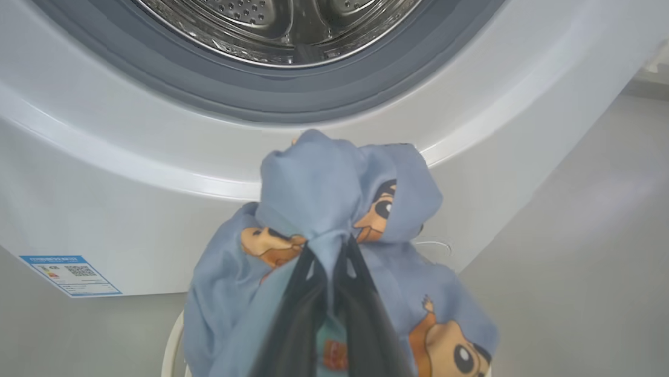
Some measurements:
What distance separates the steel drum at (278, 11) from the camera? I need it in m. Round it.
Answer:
Depth: 0.52m.
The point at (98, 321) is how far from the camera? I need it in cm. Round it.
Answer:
40cm.
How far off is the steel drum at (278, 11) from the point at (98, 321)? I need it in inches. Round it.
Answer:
About 22in apart.
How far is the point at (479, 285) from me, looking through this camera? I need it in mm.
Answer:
Roughly 513mm.
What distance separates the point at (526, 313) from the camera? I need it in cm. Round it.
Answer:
The camera is 48cm from the point at (526, 313).
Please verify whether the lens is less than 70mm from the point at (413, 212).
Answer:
no
